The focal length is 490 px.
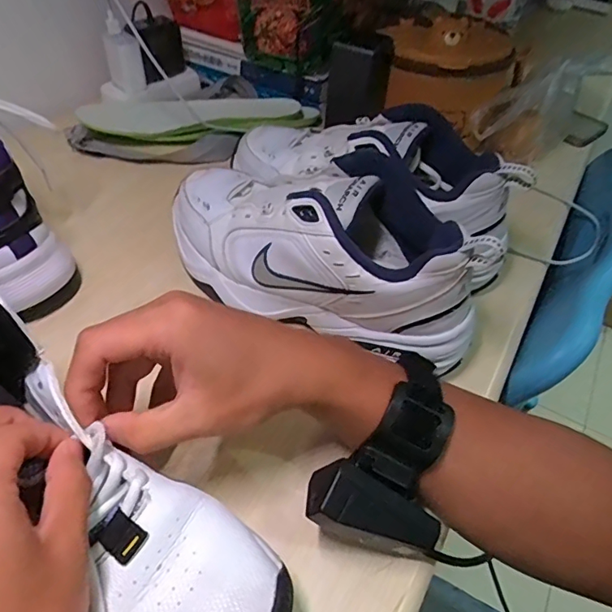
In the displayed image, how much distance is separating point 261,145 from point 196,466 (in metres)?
0.307

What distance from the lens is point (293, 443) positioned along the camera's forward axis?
1.065ft

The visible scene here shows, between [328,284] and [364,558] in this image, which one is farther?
[328,284]

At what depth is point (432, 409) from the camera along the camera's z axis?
26.6 centimetres

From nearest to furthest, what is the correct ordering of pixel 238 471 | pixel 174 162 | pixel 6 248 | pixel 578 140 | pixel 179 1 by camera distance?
pixel 238 471 < pixel 6 248 < pixel 174 162 < pixel 578 140 < pixel 179 1

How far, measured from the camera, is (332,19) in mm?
607

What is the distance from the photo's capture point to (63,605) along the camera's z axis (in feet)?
0.591

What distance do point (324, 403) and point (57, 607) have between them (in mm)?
144

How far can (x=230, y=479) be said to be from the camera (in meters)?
0.312

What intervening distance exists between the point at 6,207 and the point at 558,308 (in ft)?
1.468

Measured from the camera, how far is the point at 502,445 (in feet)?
0.898

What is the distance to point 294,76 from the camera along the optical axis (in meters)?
0.633

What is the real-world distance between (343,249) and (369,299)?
0.039 metres

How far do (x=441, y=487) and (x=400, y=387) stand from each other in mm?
60

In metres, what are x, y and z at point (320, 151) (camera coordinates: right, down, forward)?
(0.013, -0.137, 0.435)

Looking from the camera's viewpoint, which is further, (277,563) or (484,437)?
(484,437)

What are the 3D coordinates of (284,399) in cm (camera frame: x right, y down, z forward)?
(-1.1, 4.8, 25.4)

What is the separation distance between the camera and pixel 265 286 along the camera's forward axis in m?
0.373

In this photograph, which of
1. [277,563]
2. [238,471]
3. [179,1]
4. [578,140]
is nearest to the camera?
[277,563]

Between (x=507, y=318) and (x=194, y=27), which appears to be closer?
(x=507, y=318)

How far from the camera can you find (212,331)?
23.8 centimetres

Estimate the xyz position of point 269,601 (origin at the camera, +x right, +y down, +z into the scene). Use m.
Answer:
(-0.016, 0.132, 0.221)

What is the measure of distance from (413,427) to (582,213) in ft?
1.266
